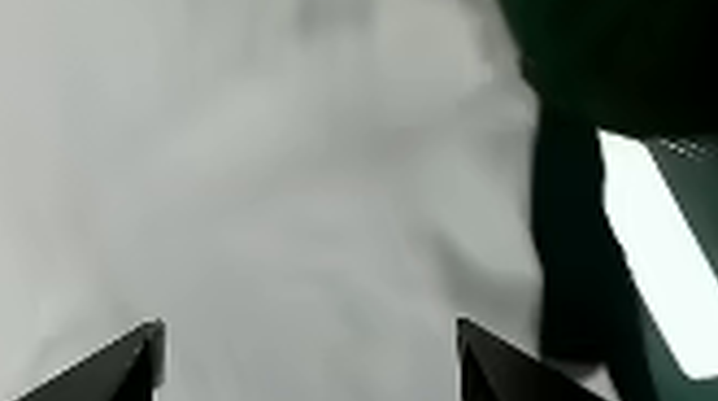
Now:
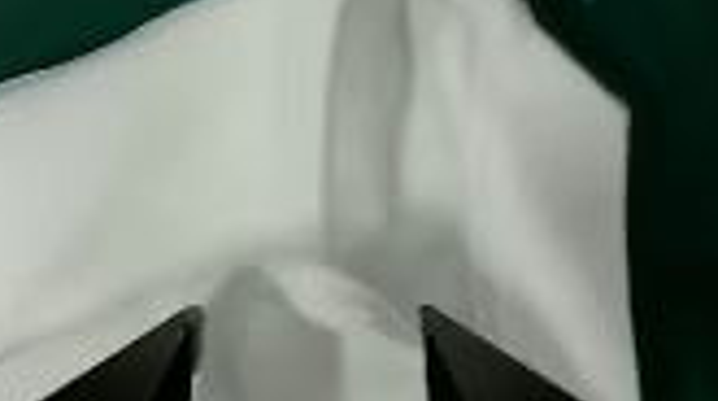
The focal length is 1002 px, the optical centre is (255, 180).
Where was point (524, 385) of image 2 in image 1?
on the gripper
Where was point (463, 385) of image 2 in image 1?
on the gripper
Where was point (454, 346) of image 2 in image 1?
on the gripper
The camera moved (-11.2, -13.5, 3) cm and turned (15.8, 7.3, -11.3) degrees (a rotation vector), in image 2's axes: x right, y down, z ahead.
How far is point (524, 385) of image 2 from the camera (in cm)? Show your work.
Match in image 1: it moves with the camera, so can't triangulate
Estimated depth ~ 13.0 cm
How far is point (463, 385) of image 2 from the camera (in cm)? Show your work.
Match in image 1: it moves with the camera, so can't triangulate
Estimated depth ~ 13.3 cm
